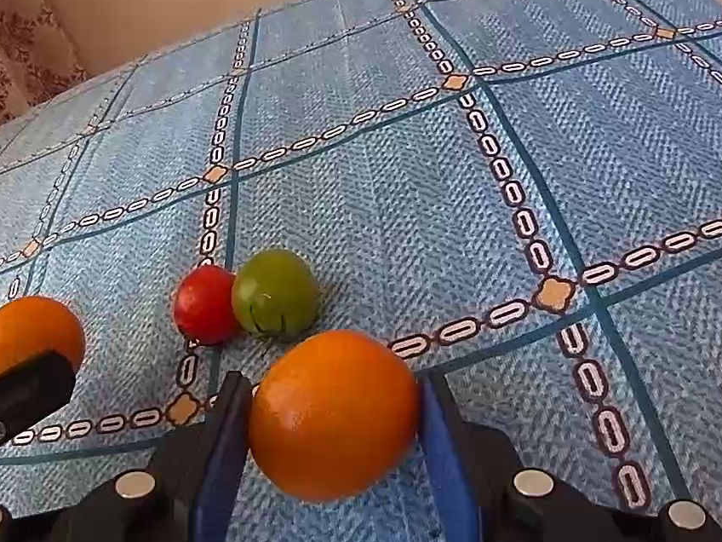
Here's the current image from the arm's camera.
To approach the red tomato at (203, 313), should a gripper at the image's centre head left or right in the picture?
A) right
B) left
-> B
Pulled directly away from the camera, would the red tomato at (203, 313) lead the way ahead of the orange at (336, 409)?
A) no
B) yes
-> B
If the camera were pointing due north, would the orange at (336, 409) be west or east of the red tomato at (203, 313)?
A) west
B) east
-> B
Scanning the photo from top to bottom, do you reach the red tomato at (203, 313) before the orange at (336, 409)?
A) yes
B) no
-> A
